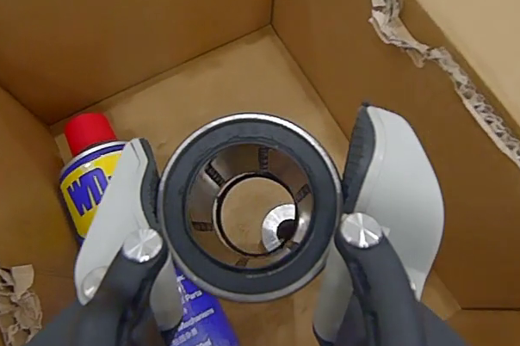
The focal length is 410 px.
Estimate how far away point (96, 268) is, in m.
0.092
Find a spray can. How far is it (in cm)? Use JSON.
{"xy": [205, 342], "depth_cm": 23.6}
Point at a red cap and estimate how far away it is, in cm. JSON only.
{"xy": [86, 130], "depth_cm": 29.4}
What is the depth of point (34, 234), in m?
0.213
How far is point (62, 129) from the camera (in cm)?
34.5
